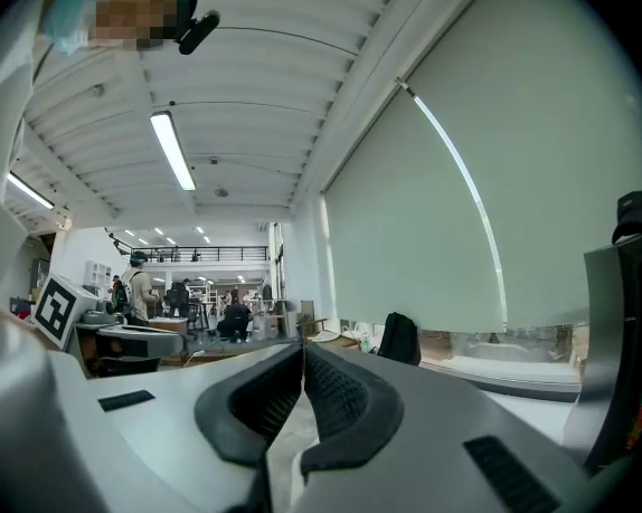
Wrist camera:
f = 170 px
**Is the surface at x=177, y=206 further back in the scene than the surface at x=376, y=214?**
yes

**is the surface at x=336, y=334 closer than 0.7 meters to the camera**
no

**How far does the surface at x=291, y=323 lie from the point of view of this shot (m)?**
roughly 2.9 meters

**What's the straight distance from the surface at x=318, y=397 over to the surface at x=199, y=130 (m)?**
roughly 2.3 meters

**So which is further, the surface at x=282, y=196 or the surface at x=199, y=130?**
the surface at x=282, y=196

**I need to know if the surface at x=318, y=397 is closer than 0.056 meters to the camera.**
no

